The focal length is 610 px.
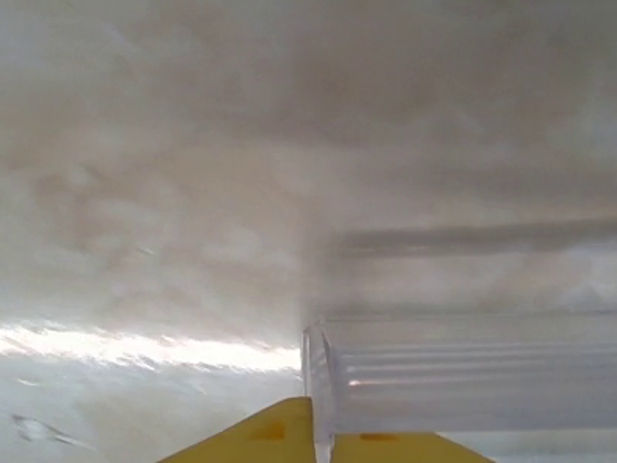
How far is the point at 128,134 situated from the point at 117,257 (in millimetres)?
31

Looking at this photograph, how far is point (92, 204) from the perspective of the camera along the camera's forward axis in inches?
5.78

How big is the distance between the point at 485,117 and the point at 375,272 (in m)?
0.05

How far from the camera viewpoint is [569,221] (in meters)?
0.15

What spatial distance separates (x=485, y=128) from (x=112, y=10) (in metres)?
0.09

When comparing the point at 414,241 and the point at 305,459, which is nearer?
the point at 305,459

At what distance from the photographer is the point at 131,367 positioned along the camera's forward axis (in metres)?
0.16

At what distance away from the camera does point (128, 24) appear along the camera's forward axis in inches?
5.28

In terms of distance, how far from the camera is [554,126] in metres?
0.14

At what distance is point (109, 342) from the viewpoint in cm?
15.8

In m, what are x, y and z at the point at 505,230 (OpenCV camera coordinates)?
(0.050, 0.000, 0.153)

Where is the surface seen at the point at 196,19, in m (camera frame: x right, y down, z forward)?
(-0.025, -0.047, 0.134)

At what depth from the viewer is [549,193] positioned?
0.15 meters

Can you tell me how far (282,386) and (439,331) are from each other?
4.4 centimetres

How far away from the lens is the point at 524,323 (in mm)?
161

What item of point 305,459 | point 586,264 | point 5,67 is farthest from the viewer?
point 586,264

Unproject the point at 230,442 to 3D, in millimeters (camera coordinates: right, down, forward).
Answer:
(-10, 26, 79)

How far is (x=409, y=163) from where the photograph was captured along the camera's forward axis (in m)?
0.15

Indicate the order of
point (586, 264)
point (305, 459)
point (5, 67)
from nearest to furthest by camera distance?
point (305, 459), point (5, 67), point (586, 264)

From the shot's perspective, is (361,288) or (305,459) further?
(361,288)

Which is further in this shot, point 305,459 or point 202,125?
point 202,125

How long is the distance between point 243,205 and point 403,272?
44 millimetres

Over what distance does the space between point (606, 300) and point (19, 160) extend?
0.15 metres
